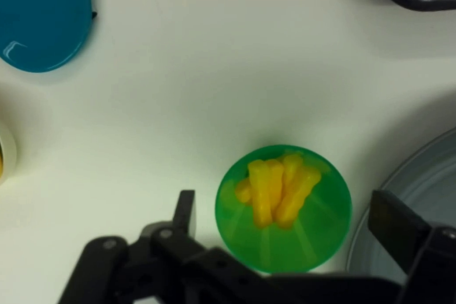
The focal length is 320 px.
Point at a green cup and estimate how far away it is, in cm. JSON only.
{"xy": [325, 224], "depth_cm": 19.9}
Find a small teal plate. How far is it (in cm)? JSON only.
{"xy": [38, 31], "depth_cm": 25.8}
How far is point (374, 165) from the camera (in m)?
0.250
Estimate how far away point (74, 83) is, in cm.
26.8
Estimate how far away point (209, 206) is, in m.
0.271
